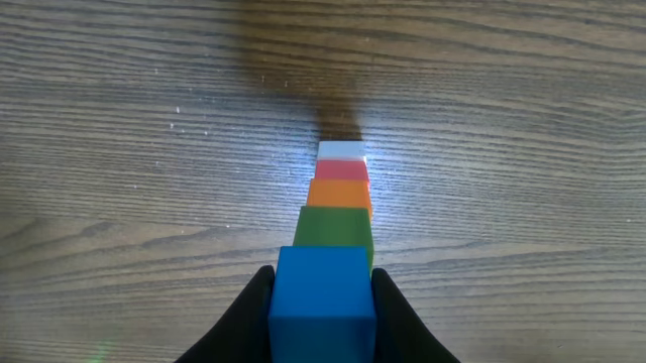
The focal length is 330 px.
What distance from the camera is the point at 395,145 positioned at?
0.196 metres

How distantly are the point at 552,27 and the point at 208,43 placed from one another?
179 mm

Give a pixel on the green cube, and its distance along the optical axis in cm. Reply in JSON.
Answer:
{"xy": [335, 227], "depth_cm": 11.5}

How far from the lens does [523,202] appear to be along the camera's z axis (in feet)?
0.684

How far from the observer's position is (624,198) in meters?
0.205

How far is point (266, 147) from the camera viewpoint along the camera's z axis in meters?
0.199

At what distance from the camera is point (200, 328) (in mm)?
265

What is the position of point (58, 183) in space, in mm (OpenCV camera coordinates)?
(-172, -1, 214)

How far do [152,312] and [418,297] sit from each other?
20.6 cm

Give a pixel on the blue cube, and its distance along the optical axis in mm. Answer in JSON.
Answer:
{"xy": [322, 292], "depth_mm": 85}

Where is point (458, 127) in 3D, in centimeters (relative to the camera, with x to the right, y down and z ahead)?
(7.9, -3.3, 19.0)

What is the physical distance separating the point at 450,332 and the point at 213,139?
227mm

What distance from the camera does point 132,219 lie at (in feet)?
0.733

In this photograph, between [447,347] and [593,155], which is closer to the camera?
[593,155]

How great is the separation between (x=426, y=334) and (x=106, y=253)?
0.245m

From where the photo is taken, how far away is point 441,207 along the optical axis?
8.36 inches

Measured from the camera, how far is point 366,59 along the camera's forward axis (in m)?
0.177

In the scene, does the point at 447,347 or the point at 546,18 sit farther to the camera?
the point at 447,347

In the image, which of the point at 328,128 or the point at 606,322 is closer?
the point at 328,128
